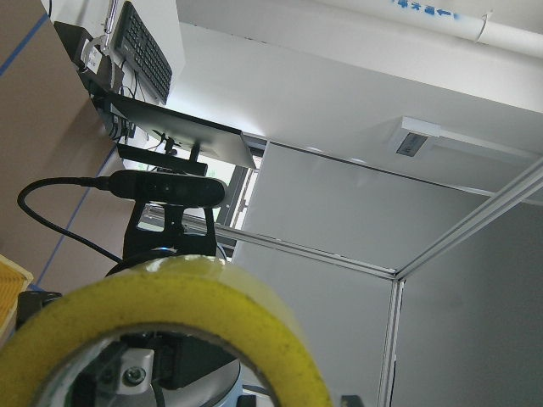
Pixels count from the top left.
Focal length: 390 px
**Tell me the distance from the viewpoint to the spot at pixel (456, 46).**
2.256 m

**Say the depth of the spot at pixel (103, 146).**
0.987 m

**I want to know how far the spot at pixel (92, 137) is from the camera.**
0.927 m

